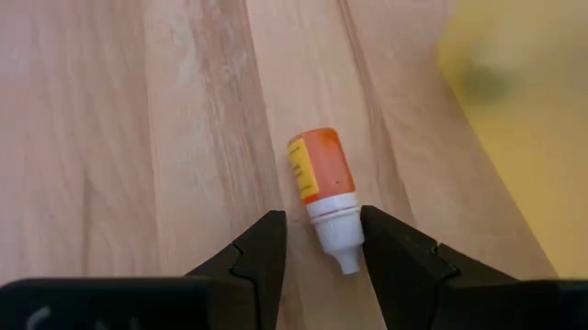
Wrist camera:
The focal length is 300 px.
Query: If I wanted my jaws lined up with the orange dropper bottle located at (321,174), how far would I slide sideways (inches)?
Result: Left: 0.1 inches
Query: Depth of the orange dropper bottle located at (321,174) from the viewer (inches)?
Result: Around 3.7 inches
